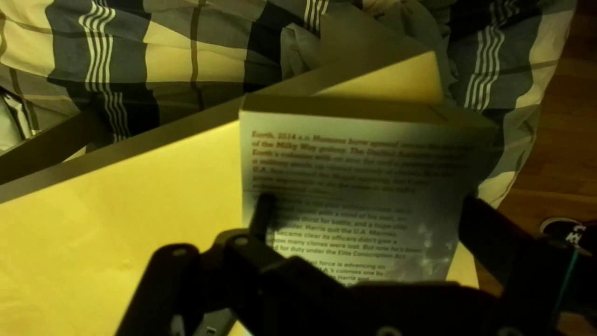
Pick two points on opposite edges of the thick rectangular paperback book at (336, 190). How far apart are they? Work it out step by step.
True size ≈ 9.9 cm
Opposite edges: (242, 184), (462, 200)
Apparent size = sqrt((462 - 242)^2 + (200 - 184)^2) = 221 px
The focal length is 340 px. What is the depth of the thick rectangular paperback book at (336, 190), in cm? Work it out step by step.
Distance = focal length * true size / apparent size = 340 * 9.9 / 221 = 15.2 cm
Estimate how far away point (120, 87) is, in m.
0.563
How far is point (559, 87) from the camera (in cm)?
115.8
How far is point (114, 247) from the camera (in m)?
0.208
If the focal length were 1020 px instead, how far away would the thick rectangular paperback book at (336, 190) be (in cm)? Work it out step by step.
Distance = focal length * true size / apparent size = 1020 * 9.9 / 221 = 45.7 cm
